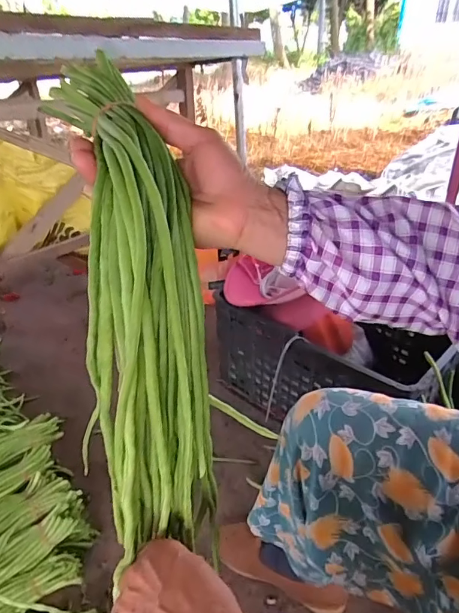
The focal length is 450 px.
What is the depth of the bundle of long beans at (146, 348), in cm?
32.2
